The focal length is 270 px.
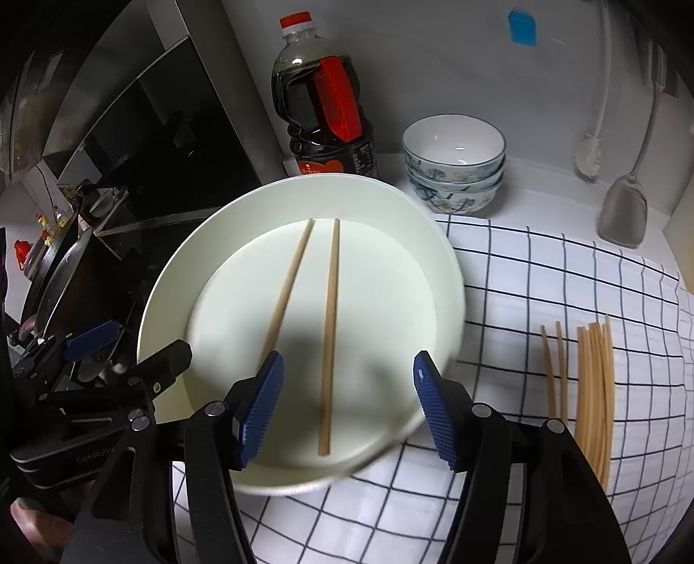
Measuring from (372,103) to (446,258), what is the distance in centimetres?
25.6

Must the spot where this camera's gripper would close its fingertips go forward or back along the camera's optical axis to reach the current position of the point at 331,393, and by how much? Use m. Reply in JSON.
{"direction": "forward", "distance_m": 0.069}

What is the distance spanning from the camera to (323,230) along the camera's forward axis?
0.29m

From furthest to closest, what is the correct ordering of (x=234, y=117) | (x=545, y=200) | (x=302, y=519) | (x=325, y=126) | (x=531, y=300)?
(x=545, y=200)
(x=234, y=117)
(x=325, y=126)
(x=531, y=300)
(x=302, y=519)

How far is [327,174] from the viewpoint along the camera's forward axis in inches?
10.16

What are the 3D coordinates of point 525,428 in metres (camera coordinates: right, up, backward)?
(0.060, -0.045, -0.068)

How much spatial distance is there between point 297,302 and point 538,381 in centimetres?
23.7

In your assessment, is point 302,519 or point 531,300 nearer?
point 302,519

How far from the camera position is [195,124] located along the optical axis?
0.27 meters

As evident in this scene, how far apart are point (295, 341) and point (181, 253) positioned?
0.552 ft

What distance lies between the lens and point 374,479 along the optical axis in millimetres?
175

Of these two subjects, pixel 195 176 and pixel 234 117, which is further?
pixel 195 176

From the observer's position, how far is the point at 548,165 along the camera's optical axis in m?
0.27

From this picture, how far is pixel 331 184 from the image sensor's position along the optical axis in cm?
26.4

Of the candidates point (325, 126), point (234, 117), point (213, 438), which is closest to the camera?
point (213, 438)

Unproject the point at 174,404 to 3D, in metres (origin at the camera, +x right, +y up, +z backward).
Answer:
(-0.160, -0.100, -0.193)

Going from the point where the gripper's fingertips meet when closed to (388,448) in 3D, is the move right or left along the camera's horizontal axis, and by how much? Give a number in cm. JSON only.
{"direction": "right", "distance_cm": 2.0}

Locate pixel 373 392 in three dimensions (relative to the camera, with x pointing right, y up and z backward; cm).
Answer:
(1.9, -7.3, -19.4)

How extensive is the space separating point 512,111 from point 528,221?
0.15 m

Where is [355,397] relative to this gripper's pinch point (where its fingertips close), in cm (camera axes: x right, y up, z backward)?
(0.5, -4.1, -6.5)

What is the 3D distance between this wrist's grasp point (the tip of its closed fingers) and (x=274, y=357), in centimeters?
4.0

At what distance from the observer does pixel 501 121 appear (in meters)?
0.25

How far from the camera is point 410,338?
210mm

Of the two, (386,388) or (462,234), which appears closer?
(386,388)

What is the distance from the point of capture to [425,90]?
9.87 inches

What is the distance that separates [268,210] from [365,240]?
0.394ft

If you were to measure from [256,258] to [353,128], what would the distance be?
18.1cm
